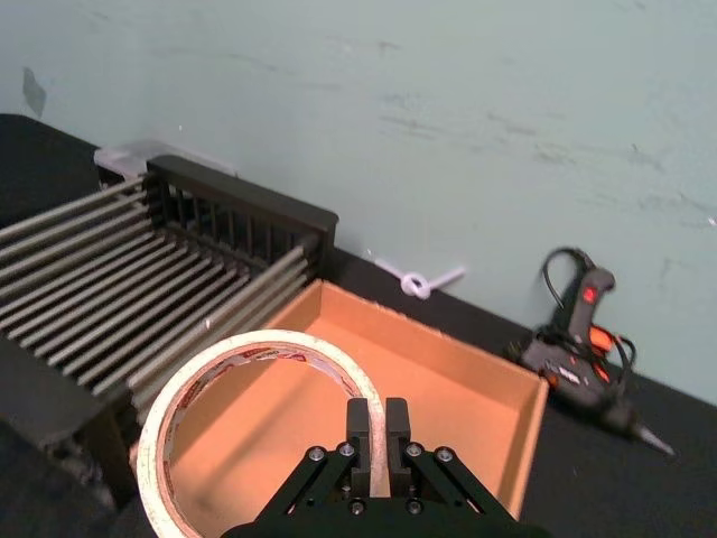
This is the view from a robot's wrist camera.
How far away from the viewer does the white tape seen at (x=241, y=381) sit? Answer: 0.321m
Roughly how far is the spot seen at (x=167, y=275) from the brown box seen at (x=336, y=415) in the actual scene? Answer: 0.215m
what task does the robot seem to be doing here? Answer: It seems to be moving a roll of tape into or out of the open cardboard box.
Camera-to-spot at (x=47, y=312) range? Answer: 0.357m
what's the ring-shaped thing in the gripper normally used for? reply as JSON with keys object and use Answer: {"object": "roll of tape", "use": "sticking or sealing things together"}
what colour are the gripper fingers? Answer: black
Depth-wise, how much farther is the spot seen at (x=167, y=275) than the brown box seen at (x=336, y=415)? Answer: 0.094m
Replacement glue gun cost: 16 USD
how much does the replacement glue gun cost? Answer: The replacement glue gun costs 16 USD.
